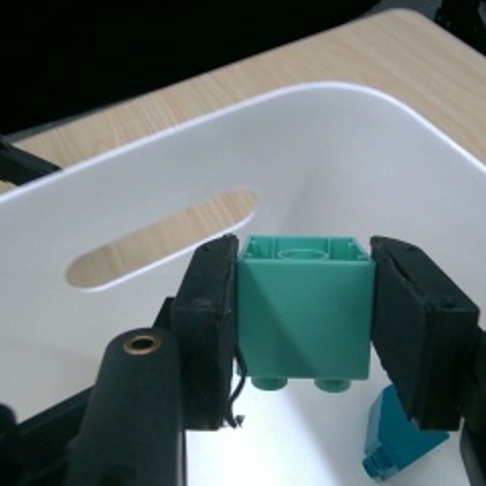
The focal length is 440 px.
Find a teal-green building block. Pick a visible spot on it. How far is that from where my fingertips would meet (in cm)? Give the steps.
Where the fingertips would meet: at (301, 268), depth ≈ 11.2 cm
Teal-green building block: at (304, 274), depth ≈ 9.7 cm
Ahead = object depth − fingertip depth = 9.7 − 11.2 = -1.5 cm
Right of the fingertips ≈ 0.0 cm
Down from the fingertips ≈ 0.0 cm
Total distance = √(ahead² + right² + down²) = √((-1.5)² + 0.0² + 0.0²) = 1.5 cm
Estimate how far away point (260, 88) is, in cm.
40.0
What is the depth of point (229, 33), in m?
1.003
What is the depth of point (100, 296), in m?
0.185
